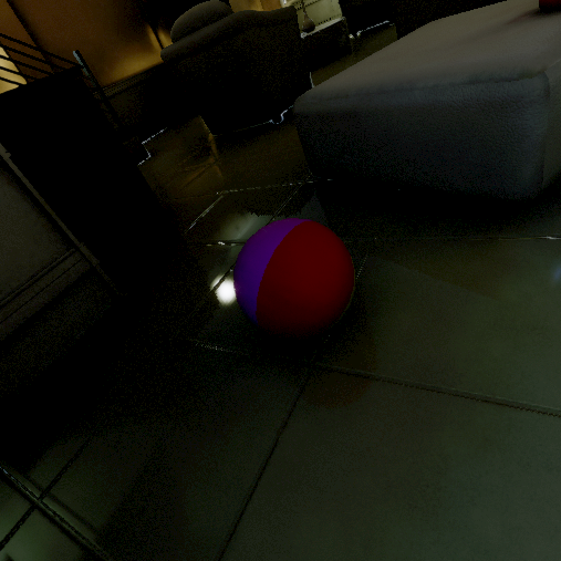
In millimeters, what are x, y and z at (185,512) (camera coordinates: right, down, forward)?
(-181, 445, 678)

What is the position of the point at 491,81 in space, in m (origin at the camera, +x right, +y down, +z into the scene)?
(0.50, -0.47, 0.82)

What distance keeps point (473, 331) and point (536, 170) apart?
1.51 ft

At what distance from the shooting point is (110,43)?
438 cm

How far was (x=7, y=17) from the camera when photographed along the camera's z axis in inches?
138

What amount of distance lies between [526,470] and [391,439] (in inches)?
8.1

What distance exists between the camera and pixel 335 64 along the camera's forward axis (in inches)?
161

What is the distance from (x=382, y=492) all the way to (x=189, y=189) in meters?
2.11

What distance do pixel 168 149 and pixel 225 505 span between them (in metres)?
3.63

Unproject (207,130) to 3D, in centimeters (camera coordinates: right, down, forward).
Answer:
(-77, -158, 376)

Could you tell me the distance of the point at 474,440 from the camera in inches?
23.2

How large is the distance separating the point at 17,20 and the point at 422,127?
176 inches

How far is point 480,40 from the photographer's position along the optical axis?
106cm

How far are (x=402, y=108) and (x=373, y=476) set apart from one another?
96cm

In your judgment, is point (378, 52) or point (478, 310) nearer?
point (478, 310)

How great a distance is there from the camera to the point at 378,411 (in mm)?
693

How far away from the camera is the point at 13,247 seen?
109 cm

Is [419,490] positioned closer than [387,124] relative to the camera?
Yes

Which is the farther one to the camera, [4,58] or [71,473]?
[4,58]

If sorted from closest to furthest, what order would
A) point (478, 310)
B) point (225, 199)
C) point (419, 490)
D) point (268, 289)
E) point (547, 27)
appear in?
point (419, 490) → point (268, 289) → point (478, 310) → point (547, 27) → point (225, 199)

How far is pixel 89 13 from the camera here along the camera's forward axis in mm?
4172

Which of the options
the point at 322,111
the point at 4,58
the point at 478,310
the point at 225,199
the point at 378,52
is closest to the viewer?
the point at 478,310

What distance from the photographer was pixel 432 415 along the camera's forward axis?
2.13 ft
